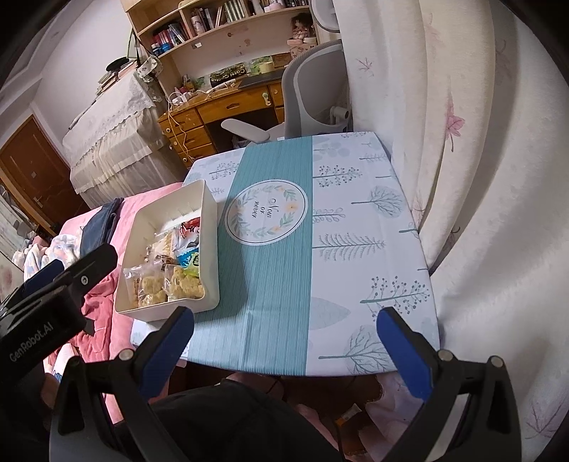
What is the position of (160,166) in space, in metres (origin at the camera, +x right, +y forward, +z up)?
(-0.976, 1.420, 0.613)

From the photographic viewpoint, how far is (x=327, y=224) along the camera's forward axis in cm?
45.3

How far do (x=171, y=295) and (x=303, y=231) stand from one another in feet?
0.990

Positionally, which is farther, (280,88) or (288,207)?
(280,88)

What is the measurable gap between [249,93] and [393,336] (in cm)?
136.7

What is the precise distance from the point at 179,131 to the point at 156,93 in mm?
430

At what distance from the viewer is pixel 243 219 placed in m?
0.515

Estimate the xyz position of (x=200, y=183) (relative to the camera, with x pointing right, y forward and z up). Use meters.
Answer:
(-0.217, 0.509, 0.156)

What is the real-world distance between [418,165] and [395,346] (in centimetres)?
36.0

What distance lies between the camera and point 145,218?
54.3cm

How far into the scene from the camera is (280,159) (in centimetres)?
61.3

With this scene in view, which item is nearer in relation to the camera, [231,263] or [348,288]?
[348,288]

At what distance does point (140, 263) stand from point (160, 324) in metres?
0.183

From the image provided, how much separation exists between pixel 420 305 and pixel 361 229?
0.635 ft

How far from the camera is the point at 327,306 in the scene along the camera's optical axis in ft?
1.191

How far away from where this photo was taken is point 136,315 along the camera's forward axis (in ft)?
1.174

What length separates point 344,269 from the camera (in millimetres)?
392

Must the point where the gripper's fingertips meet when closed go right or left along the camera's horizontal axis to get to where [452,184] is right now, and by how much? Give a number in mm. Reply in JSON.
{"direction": "right", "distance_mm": 220}

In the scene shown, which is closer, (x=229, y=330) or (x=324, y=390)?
(x=229, y=330)

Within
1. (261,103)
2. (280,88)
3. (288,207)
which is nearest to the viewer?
(288,207)

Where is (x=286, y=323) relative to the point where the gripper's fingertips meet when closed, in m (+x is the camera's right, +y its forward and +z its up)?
(0.000, 0.233, -0.101)

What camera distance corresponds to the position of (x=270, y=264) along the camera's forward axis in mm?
434

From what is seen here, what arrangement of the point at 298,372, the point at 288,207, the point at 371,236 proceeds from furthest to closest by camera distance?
the point at 288,207 → the point at 371,236 → the point at 298,372

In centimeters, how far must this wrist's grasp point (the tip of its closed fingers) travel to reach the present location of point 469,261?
24.4

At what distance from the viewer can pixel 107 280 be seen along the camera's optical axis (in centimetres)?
66.1

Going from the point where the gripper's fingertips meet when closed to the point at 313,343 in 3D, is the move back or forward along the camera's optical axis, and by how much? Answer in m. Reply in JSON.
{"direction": "forward", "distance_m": 0.205}

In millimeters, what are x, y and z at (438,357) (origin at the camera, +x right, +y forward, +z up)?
(64, 66, -47)
